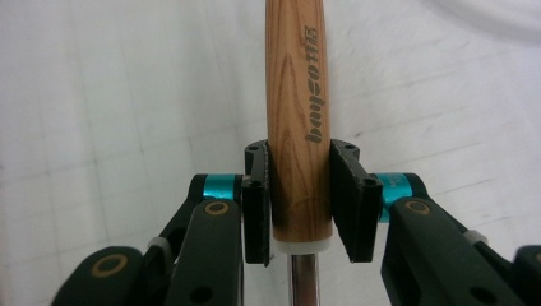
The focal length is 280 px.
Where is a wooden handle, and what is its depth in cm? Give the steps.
Pixel: (297, 92)
Opposite edges: (269, 121), (327, 119)
Apparent size = √((327 − 269)² + (121 − 119)²) = 58 px
Real size ≈ 2.0 cm
Distance from the camera = focal length × real size / apparent size = 280 × 2.0 / 58 = 9.7 cm
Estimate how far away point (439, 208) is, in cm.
6.7
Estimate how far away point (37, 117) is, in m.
0.14
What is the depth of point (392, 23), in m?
0.16
